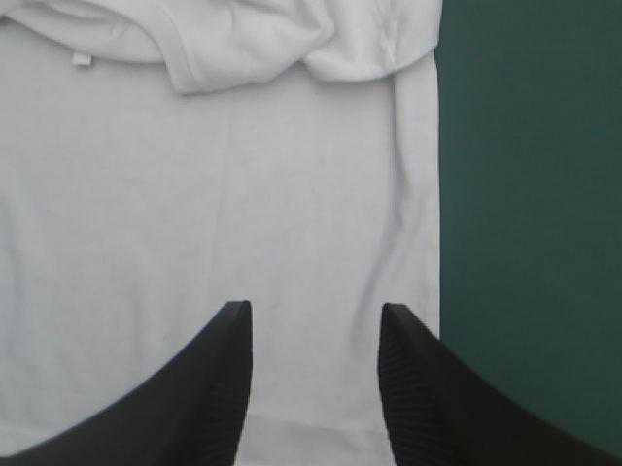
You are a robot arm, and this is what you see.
I want to know how far the spot at pixel (510, 351) is from the camera. Measure in mm. Return JSON.
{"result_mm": 305}
How far is the spot at pixel (279, 197) from me, looking through this camera (mm)? Return JSON.
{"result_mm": 338}
Could you estimate how far the spot at pixel (85, 160) is from the camera (mm)? Return JSON.
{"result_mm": 363}
Estimate how far from the lens the spot at pixel (339, 75) is. Measure in mm. Return JSON.
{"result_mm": 335}
Depth check: is the spot at pixel (85, 429) in front of the spot at pixel (391, 59) from the camera's point of view? Return JSON.
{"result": true}
What is the distance between the camera and the spot at pixel (167, 127) (mm)? Return JSON.
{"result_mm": 356}
